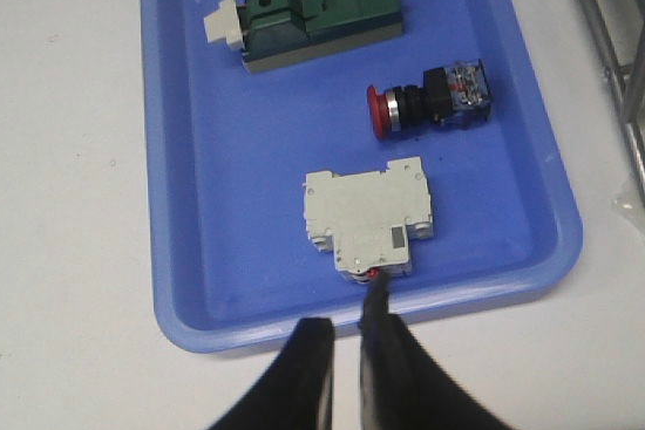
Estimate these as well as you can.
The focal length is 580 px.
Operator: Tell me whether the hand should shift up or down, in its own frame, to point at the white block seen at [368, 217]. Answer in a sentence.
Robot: To aim directly at the white block seen at [368, 217], the end effector must shift, in its own frame, down.
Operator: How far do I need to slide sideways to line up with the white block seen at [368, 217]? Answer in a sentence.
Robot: The off-center distance of the white block seen at [368, 217] from the gripper centerline is 0.7 inches to the right.
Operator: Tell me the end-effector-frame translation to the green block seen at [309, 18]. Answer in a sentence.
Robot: Using the gripper's own axes, the move from the fingertips to the green block seen at [309, 18] is 0.8 inches to the left, 2.5 inches up and 12.4 inches forward.
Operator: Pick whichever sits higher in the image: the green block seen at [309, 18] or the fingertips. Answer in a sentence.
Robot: In the image, the green block seen at [309, 18] appears higher than the fingertips.
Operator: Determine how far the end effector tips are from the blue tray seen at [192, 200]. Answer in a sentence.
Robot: The blue tray is located 11.7 inches from the end effector's fingertips.
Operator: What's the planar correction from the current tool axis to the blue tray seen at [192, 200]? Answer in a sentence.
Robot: To line the gripper up with the blue tray seen at [192, 200] in its own frame, it should move 3.9 inches to the left and 2.0 inches down.
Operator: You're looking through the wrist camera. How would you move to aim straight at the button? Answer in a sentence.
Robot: For the TCP to aim directly at the button, the required in-plane correction is 2.2 inches to the right and 0.7 inches up.
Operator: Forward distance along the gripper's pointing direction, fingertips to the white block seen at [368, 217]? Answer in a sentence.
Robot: In the gripper's forward direction, the gap from the tips to the white block seen at [368, 217] measures 8.6 inches.
